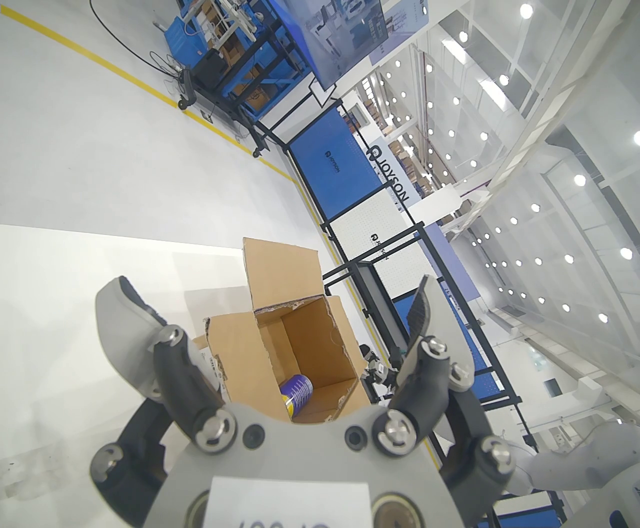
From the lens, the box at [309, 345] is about 65.4 centimetres away.
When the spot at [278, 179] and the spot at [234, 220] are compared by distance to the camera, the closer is the spot at [234, 220].
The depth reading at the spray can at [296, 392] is 51.3 centimetres.
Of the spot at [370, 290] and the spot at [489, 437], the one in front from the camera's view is the spot at [489, 437].
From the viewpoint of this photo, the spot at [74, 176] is 101.6 centimetres away.
